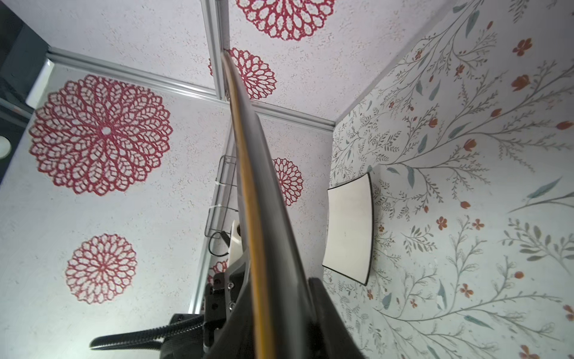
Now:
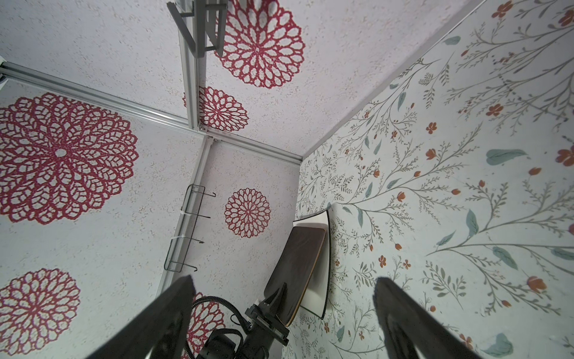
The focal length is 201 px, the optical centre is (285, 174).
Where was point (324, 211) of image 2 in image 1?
[364, 175]
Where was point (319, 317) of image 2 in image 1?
[362, 283]
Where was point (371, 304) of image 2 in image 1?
[427, 270]
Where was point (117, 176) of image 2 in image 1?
[155, 150]
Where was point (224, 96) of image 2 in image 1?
[250, 57]
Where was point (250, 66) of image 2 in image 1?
[276, 15]
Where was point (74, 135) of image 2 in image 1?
[115, 113]
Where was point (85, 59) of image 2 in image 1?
[114, 33]
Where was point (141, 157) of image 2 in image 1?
[175, 131]
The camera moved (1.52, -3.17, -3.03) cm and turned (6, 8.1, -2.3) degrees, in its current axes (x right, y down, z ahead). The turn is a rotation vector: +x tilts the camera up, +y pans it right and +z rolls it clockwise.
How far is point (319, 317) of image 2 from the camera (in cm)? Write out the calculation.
Match in image 1: (362, 283)
Lens distortion: small, but non-square pixels can throw off triangulation
Estimated depth ≈ 44.2 cm
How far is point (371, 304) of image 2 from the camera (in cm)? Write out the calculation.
Match in image 1: (427, 270)
Lens distortion: small, but non-square pixels can throw off triangulation
Estimated depth ≈ 33.5 cm
